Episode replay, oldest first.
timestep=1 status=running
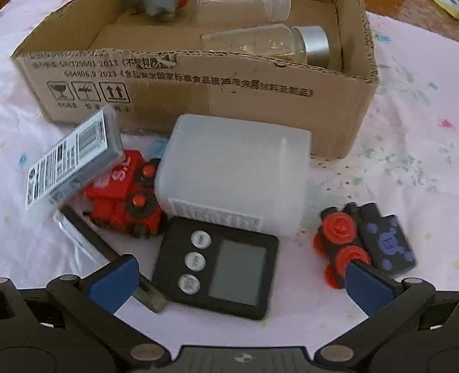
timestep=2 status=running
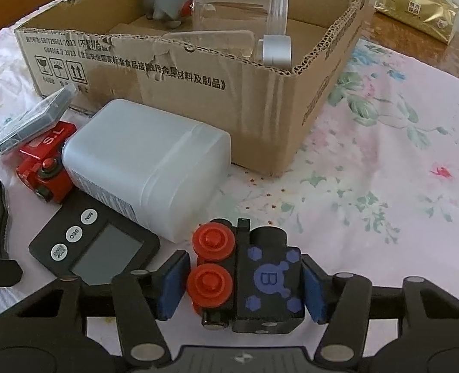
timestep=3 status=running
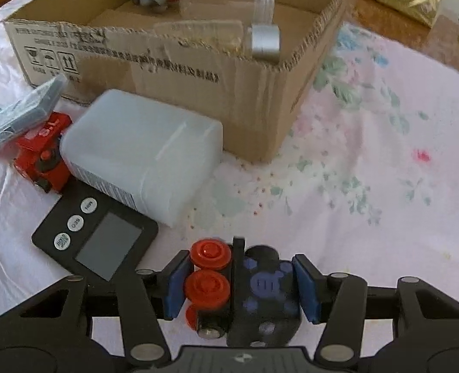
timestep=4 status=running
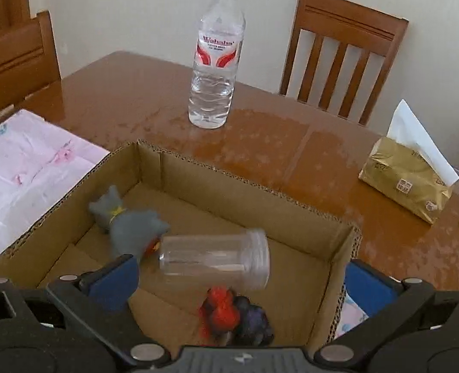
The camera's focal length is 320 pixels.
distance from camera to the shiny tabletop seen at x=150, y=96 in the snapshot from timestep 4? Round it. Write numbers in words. fifty-three centimetres
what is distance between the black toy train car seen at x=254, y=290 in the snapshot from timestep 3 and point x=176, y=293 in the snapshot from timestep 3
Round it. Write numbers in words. three centimetres
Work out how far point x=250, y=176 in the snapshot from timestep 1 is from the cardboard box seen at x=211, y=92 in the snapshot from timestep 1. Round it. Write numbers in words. six centimetres
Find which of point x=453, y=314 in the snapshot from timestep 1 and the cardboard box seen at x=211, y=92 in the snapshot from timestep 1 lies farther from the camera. the cardboard box seen at x=211, y=92 in the snapshot from timestep 1
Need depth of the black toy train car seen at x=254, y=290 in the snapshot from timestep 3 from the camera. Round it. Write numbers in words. twelve centimetres
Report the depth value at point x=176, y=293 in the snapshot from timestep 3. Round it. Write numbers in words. eleven centimetres
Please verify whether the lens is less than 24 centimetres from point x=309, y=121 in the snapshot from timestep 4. no
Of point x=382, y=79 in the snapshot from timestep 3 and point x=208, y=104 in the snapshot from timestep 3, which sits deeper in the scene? point x=382, y=79 in the snapshot from timestep 3
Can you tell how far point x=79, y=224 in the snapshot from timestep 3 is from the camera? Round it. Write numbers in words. seventeen centimetres
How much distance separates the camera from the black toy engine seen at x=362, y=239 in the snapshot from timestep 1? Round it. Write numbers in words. seventeen centimetres
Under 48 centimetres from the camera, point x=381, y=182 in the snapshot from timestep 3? yes
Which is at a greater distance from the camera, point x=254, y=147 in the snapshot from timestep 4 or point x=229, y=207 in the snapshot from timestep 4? point x=254, y=147 in the snapshot from timestep 4
